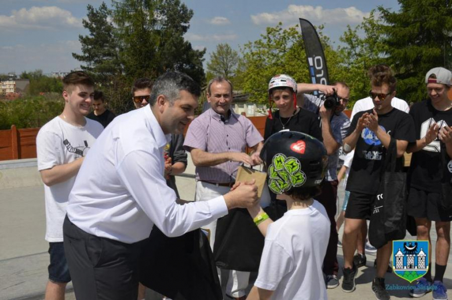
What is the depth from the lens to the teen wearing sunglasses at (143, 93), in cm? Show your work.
Edges: (144, 78), (137, 108)
Physical size across the line of sight ≈ 30.9 cm
Apparent size = √((144 - 137)² + (108 - 78)²) = 31 px
Focal length ≈ 480 px
Distance from the camera = focal length × physical size / apparent size = 480 × 30.9 / 31 = 478.5 cm
